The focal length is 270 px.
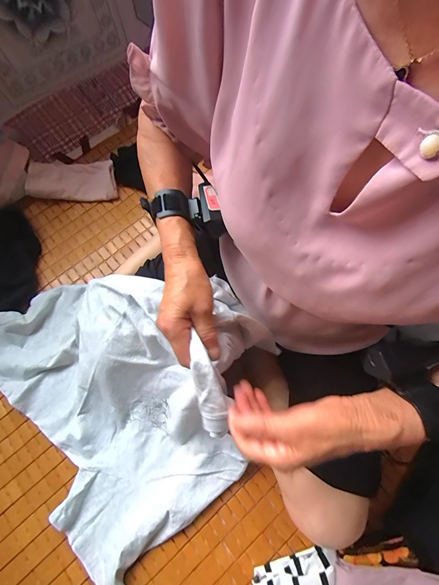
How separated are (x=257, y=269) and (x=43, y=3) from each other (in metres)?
0.778

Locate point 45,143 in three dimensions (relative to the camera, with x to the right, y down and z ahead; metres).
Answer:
(-0.444, -0.382, 0.686)

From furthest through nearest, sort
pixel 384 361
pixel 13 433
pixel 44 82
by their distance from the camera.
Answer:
pixel 44 82 > pixel 13 433 > pixel 384 361

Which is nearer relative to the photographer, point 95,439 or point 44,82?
point 95,439

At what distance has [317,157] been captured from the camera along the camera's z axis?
17.5 centimetres

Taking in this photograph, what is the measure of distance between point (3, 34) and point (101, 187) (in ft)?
1.060

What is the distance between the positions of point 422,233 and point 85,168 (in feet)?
2.422

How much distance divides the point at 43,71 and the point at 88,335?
67.8 centimetres

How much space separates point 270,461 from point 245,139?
0.281 m

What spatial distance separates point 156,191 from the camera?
316 millimetres

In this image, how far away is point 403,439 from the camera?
23.3cm

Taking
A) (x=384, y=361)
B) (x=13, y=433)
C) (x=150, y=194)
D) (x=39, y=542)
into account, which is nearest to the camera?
(x=384, y=361)

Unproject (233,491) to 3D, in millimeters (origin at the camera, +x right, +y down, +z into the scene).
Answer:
(25, 352, 474)

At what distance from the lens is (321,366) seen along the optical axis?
61.1 centimetres

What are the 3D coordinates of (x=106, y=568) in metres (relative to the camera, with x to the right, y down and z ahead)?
(-0.185, 0.453, 0.441)

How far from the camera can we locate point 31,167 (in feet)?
2.138

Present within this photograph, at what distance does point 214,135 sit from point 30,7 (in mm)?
674

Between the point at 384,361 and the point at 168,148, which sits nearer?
the point at 384,361

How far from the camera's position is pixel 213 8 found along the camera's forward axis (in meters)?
0.182

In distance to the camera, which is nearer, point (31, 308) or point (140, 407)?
point (140, 407)

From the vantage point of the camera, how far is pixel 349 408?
25.4 centimetres

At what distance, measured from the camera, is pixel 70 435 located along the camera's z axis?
0.494m

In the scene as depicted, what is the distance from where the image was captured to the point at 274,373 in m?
0.477
